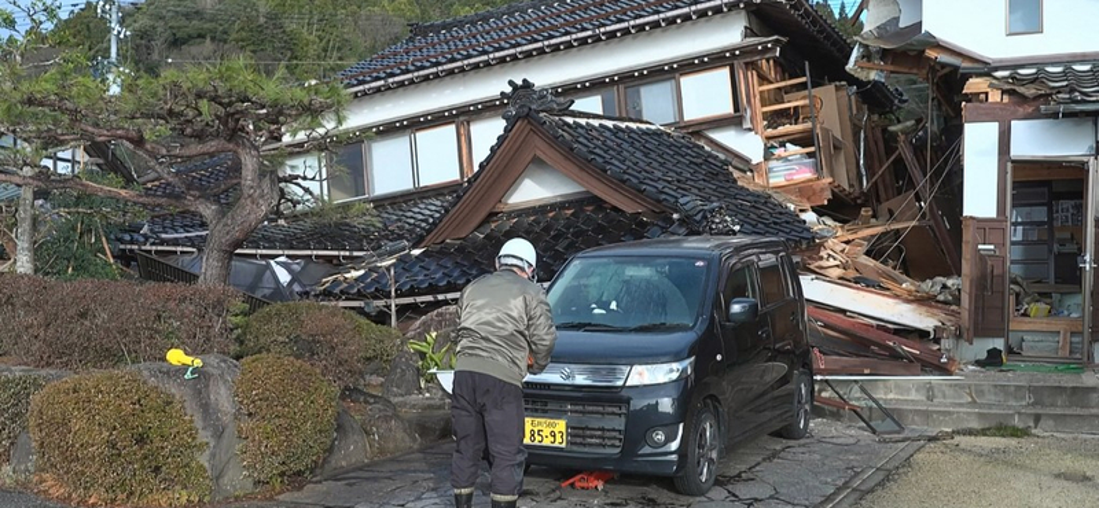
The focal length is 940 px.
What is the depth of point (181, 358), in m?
6.871
